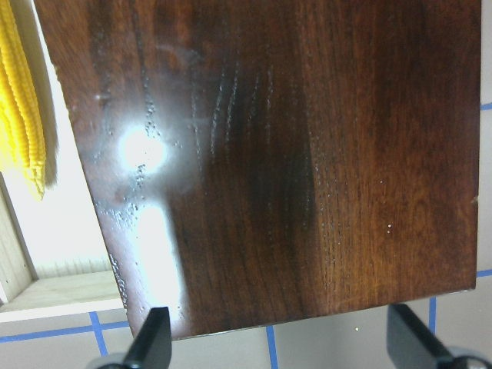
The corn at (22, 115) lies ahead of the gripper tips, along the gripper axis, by eleven centimetres.
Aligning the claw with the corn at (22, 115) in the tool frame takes eighteen centimetres to the left and ten centimetres up.
